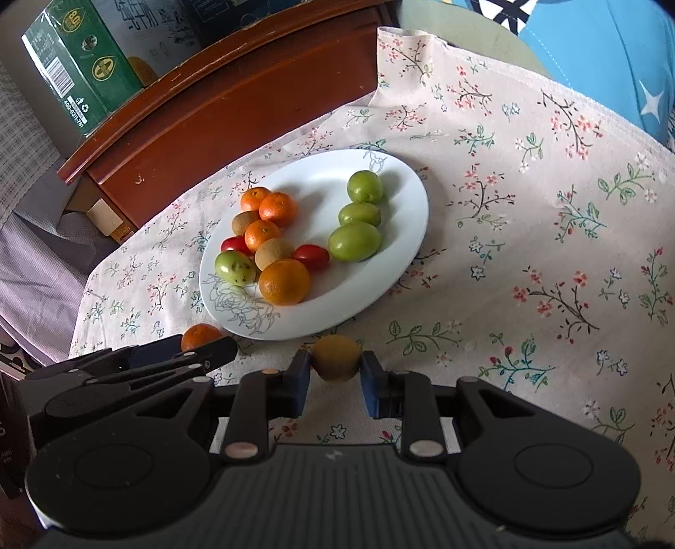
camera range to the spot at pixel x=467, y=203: 22.7 centimetres
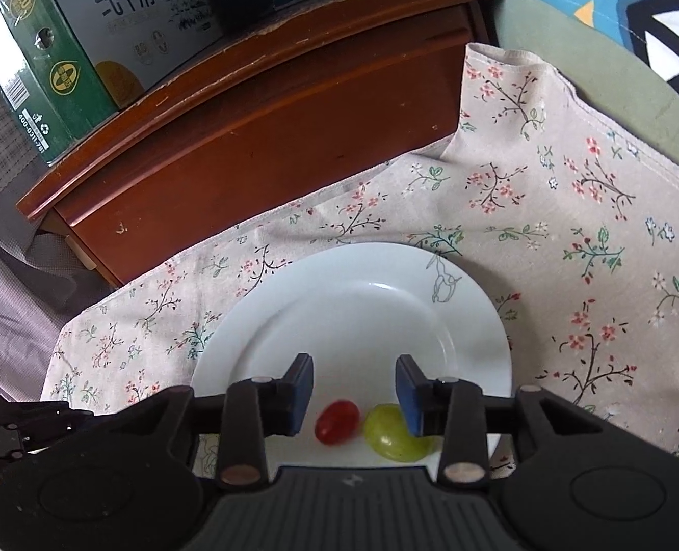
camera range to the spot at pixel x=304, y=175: 33.3 centimetres
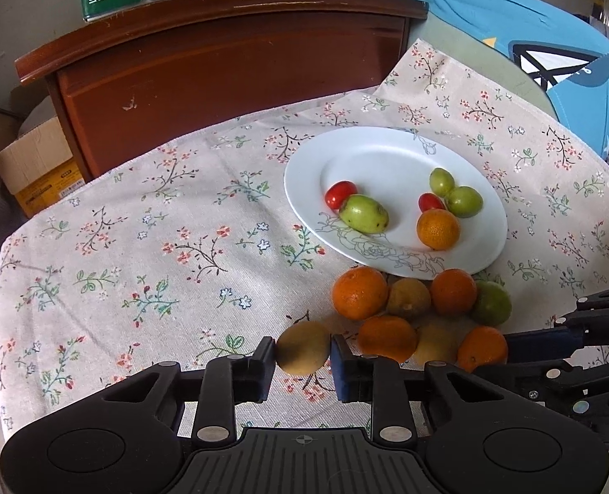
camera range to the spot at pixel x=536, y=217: 26.7 centimetres
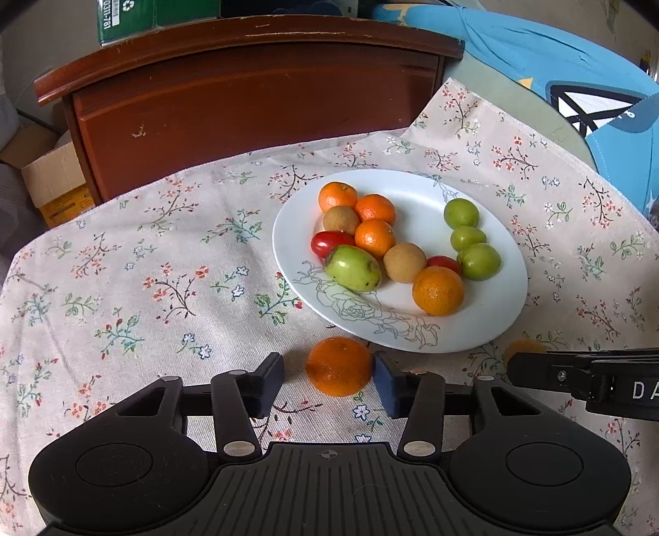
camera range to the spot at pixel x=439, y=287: 17.8 centimetres
